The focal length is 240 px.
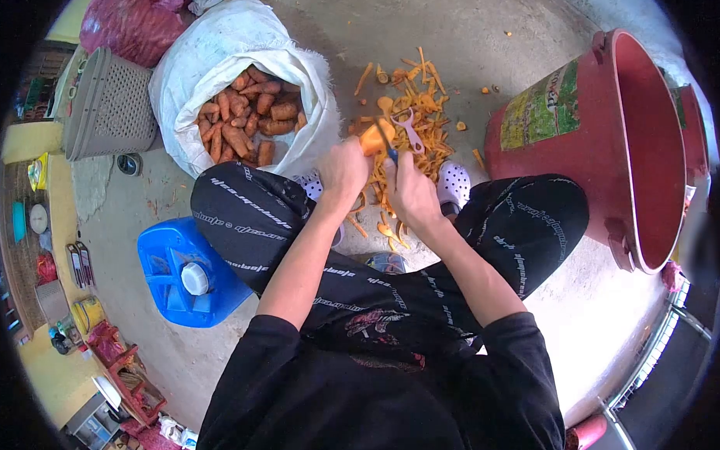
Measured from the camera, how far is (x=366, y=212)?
705mm

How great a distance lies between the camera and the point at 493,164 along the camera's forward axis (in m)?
0.569

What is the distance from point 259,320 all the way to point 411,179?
280 millimetres

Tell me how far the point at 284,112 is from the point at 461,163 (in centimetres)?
53.6

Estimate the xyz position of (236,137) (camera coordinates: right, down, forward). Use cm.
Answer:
(-36.9, -26.0, 61.0)

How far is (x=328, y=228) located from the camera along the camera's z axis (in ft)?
1.079

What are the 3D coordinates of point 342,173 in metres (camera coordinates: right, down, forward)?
(-0.026, -0.076, 0.345)

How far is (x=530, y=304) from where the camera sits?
725 mm

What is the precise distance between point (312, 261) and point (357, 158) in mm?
166

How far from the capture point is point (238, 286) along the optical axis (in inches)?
19.35

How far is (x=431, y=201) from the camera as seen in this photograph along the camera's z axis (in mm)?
335

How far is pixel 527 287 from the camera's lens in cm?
29.3

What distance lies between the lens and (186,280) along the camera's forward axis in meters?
0.403

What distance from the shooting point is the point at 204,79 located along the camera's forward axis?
41.6 cm

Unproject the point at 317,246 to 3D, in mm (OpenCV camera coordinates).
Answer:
(-57, 29, 318)

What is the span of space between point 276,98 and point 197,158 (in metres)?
0.295
